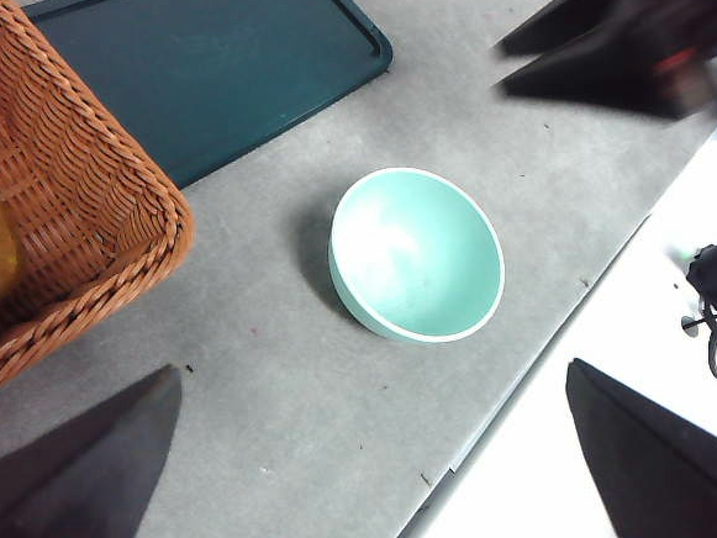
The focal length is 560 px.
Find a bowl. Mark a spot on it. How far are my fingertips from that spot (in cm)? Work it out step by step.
Where the fingertips would meet: pixel (380, 377), depth ≈ 12.3 cm
Bowl: pixel (416, 256), depth ≈ 42.2 cm
Ahead = object depth − fingertip depth = 42.2 − 12.3 = 29.9 cm
Right of the fingertips ≈ 3.0 cm
Down from the fingertips ≈ -1.9 cm
Distance = √(ahead² + right² + down²) = √(29.9² + 3.0² + (-1.9)²) = 30.1 cm
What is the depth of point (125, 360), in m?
0.314
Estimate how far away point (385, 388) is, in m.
0.366
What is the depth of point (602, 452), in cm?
10.4
